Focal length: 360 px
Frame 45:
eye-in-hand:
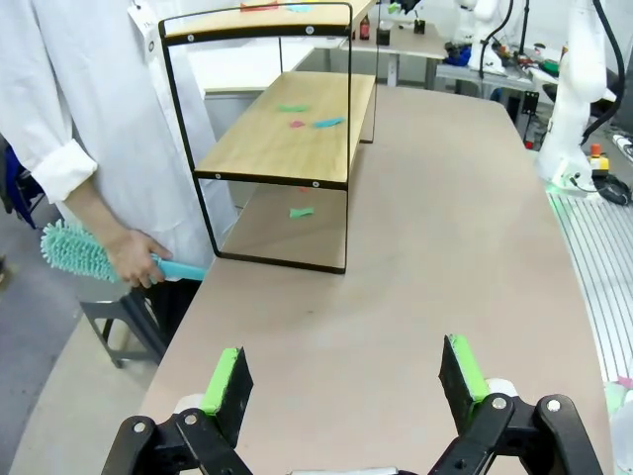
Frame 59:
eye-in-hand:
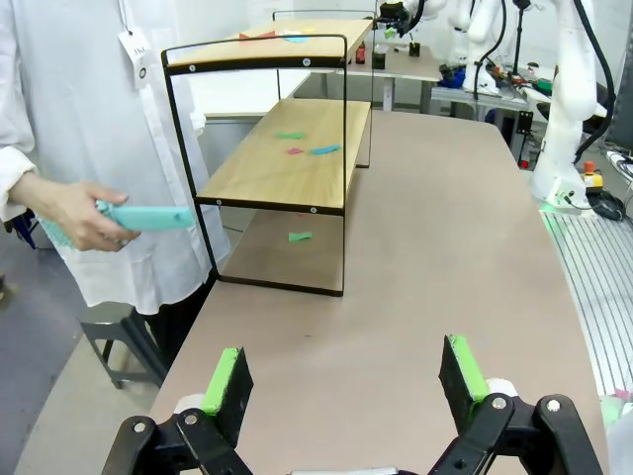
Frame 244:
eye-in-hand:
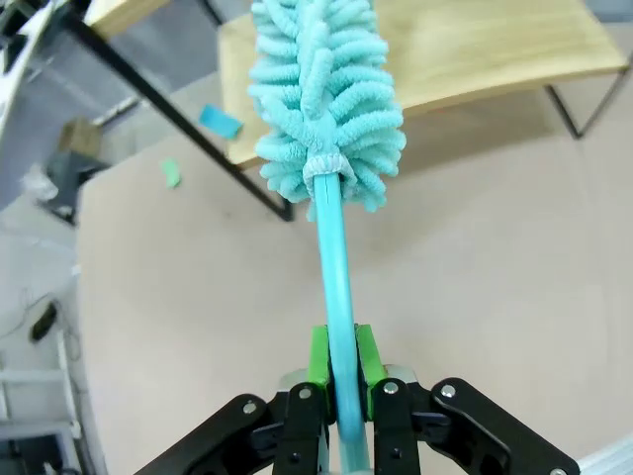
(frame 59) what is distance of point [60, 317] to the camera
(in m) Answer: 1.527 m from the camera.
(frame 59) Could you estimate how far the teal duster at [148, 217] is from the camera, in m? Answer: I'd say 0.418 m.
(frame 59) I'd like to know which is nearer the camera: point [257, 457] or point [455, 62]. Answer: Going with point [257, 457].
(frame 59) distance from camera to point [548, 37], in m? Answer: It's roughly 2.618 m from the lens.
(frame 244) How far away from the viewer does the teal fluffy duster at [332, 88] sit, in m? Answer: Maybe 0.130 m.
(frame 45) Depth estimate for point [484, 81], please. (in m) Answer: About 1.831 m from the camera.
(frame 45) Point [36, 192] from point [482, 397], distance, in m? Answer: ~2.748 m
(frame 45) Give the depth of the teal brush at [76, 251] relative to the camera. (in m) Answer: Around 0.630 m.
